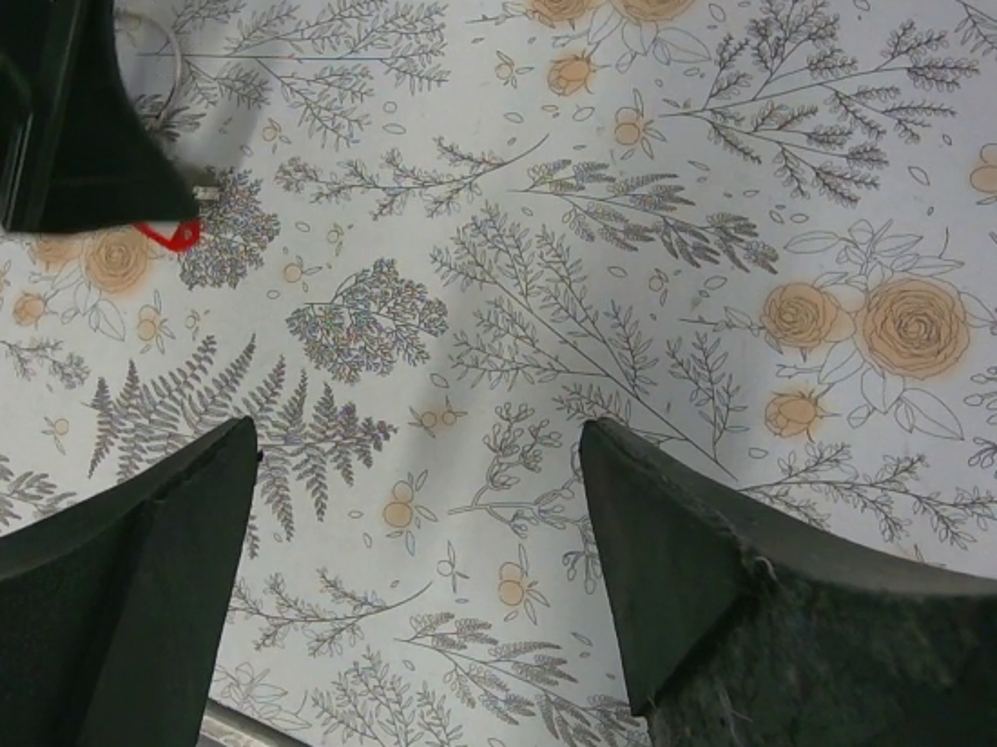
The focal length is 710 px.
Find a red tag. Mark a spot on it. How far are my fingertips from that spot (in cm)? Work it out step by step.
Where the fingertips would meet: pixel (419, 430), depth ≈ 14.9 cm
Red tag: pixel (185, 234), depth ≈ 35.2 cm
Ahead = object depth − fingertip depth = 35.2 − 14.9 = 20.3 cm
Right of the fingertips ≈ -11.7 cm
Down from the fingertips ≈ -7.2 cm
Total distance = √(ahead² + right² + down²) = √(20.3² + (-11.7)² + (-7.2)²) = 24.5 cm
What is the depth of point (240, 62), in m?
0.36
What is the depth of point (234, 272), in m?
0.34
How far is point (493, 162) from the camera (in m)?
0.32
